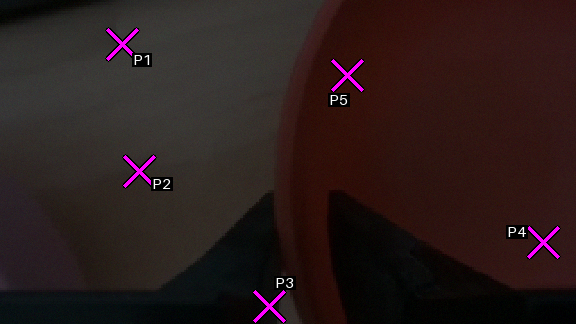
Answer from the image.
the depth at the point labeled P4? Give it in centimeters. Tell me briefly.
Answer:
Depth: 14.1 cm.
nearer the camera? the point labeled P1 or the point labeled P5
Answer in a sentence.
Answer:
That would be the point labeled P5.
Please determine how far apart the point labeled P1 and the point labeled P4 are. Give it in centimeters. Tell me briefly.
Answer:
About 17.0 cm apart.
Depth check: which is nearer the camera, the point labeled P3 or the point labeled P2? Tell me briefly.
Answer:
Going with the point labeled P3.
